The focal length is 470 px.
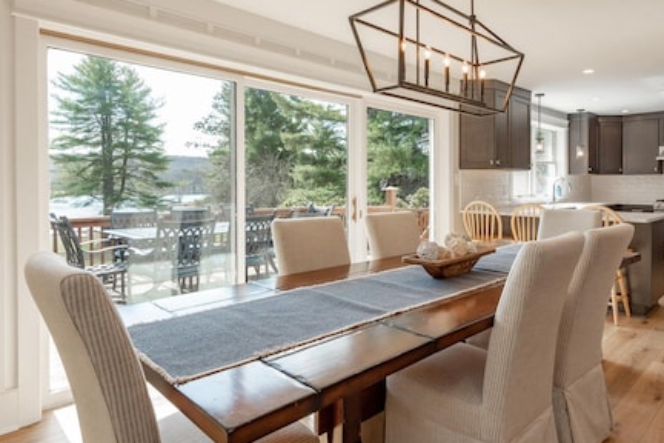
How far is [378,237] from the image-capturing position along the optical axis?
9.63ft

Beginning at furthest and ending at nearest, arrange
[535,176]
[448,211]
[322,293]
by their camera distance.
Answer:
[535,176]
[448,211]
[322,293]

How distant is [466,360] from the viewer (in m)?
1.87

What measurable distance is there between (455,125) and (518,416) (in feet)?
12.6

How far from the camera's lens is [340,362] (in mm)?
1288

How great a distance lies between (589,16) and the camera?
9.85 feet

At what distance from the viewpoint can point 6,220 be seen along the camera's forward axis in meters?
2.50

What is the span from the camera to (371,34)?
366 cm

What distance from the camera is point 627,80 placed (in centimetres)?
482

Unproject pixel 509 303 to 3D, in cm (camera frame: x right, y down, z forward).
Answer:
(57, 26, 146)

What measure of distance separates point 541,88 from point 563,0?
9.27ft

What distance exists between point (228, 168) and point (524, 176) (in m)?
4.56

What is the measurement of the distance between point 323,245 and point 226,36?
5.13 ft

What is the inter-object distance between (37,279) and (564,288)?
156cm

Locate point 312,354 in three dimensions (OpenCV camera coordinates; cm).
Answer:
(-5, 37, 135)

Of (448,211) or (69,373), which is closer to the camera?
(69,373)

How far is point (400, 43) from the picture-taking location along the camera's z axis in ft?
5.92

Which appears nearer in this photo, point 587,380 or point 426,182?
point 587,380

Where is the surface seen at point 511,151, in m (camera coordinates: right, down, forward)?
(2.03, -0.79, 5.04)

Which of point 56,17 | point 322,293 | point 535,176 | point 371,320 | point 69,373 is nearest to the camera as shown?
point 69,373

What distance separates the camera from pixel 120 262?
306 centimetres

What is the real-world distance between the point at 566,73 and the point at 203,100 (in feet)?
12.0

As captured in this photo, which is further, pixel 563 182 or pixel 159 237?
pixel 563 182
